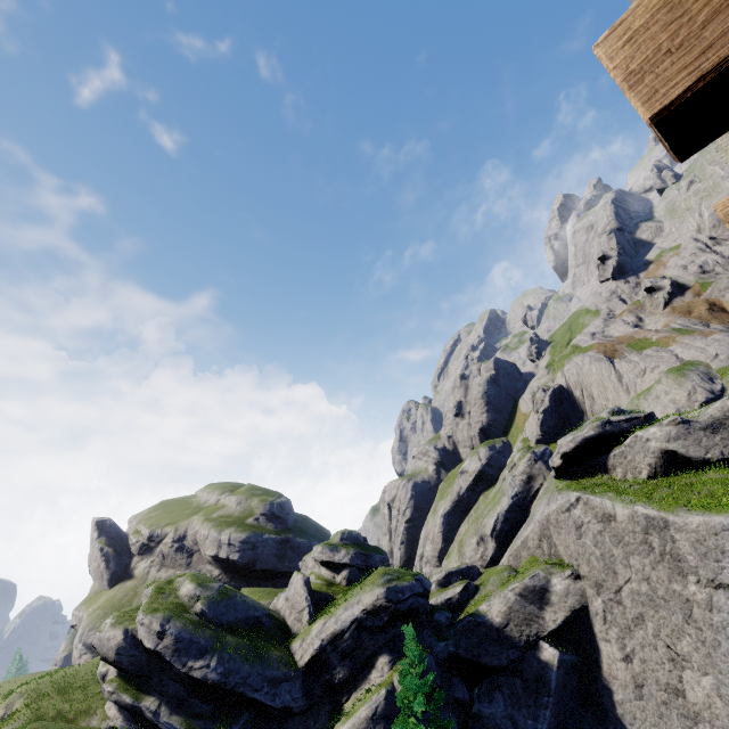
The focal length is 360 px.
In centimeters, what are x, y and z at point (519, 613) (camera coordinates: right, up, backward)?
(1283, -2054, -3008)

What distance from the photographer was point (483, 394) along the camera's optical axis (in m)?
76.9

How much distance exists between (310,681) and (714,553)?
29.4 m

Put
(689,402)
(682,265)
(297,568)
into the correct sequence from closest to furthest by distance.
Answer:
(689,402) < (297,568) < (682,265)

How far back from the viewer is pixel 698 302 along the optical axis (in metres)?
59.1

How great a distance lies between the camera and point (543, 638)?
29.3m

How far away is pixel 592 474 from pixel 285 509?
1896 inches

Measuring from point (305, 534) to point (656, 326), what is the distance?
6817 cm

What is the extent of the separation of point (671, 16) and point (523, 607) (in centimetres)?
3796

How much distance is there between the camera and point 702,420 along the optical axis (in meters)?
28.7

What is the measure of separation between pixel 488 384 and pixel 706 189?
209 feet

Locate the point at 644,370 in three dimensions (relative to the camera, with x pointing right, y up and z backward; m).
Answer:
(37.98, -0.85, -49.50)

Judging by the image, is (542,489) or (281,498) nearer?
(542,489)

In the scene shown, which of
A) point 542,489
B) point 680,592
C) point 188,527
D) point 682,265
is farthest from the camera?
point 682,265

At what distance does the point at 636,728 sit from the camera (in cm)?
2530

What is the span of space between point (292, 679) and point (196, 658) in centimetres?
745

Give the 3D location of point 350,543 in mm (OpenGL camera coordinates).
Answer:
(-1611, -20303, -41250)

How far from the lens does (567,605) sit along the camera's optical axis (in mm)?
29438

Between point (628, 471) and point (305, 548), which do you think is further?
point (305, 548)

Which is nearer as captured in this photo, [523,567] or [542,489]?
[523,567]

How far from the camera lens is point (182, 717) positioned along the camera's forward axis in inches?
1083

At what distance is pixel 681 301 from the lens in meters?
61.9

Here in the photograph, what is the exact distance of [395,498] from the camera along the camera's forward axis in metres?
72.5
